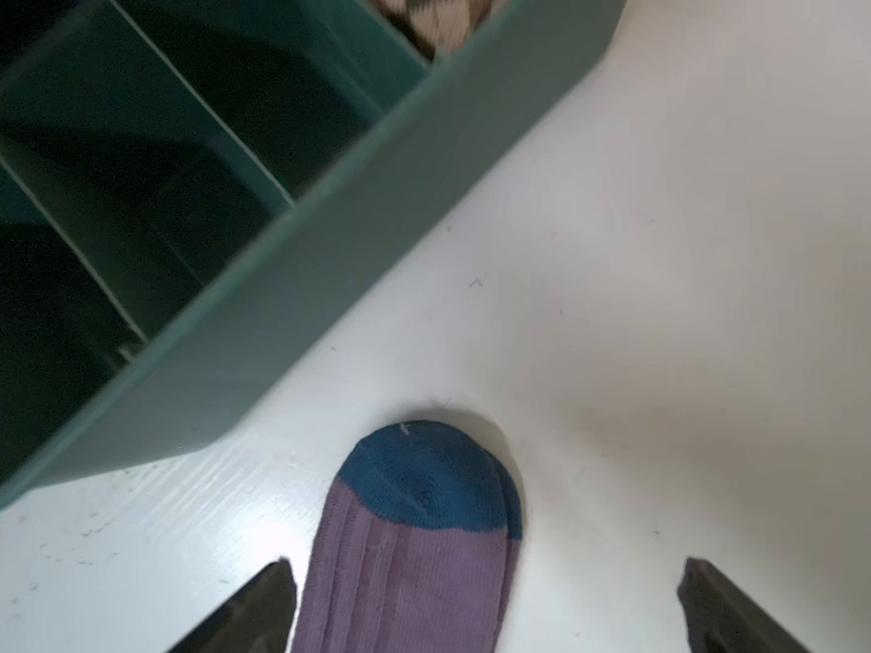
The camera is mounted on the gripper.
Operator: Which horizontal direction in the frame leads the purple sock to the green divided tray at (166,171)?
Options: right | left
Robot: left
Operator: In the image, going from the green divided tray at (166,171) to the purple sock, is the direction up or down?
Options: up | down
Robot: down
